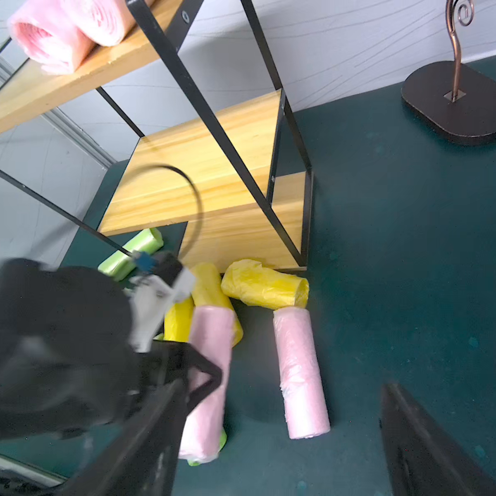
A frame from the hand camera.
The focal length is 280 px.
Operator: which way does the pink roll at (305, 412) move in the image to get to the yellow roll at (261, 286), up or down?
[A] up [B] down
Robot: [A] up
Operator: To withdraw sideways from the pink roll at (305, 412), should the gripper move to the left or to the right?
[A] left [B] right
Robot: [A] left
Operator: Please indicate whether the robot's gripper is to the left or right of the yellow roll at (261, 286) in the image.
[A] right [B] left
Robot: [A] right
